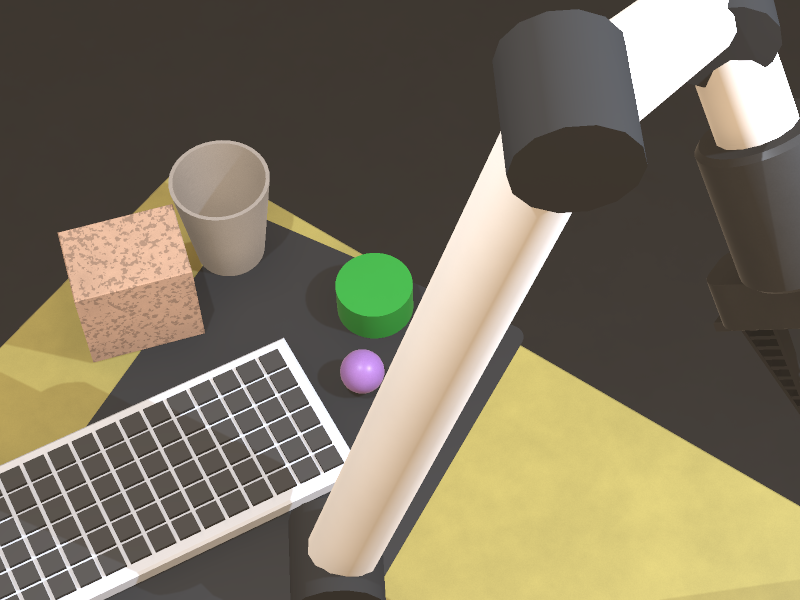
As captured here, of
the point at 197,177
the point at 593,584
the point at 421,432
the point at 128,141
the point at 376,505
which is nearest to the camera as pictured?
the point at 421,432

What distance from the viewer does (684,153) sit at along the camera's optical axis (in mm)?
2202

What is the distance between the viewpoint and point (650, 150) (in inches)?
86.84

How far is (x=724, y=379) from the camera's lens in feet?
6.61

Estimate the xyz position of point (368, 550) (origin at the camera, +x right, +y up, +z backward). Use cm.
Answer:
(-1.8, -14.1, -97.7)

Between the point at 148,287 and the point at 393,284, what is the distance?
0.616 ft

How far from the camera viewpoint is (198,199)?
136.9 cm

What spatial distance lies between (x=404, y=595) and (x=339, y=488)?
0.962 feet

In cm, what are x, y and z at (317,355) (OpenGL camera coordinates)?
(-6.3, -4.3, -133.4)

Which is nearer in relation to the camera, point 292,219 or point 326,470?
point 326,470

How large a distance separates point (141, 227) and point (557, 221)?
0.63 m

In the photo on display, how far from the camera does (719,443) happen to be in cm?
196.7

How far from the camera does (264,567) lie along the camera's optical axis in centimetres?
123.6

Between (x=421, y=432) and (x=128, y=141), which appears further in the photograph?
(x=128, y=141)

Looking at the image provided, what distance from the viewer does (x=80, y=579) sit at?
1.22 m

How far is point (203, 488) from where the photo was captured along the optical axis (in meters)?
1.25

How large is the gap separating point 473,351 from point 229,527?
0.48 m
